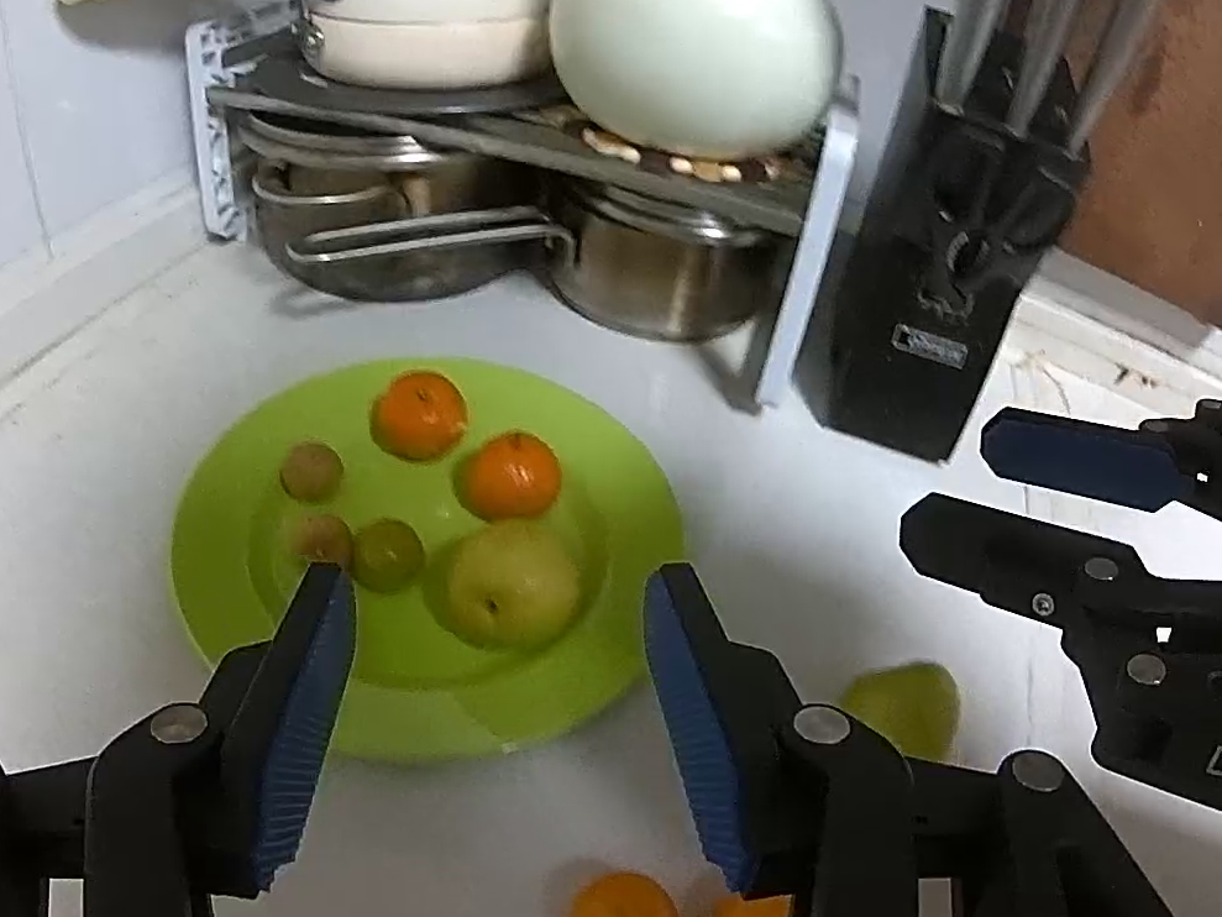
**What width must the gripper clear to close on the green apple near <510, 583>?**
4.9 centimeters.

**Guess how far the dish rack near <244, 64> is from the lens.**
45.8 centimeters.

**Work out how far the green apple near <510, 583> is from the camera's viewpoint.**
26.3 centimeters.

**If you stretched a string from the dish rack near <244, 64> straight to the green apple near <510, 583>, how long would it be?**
38.7 centimeters.

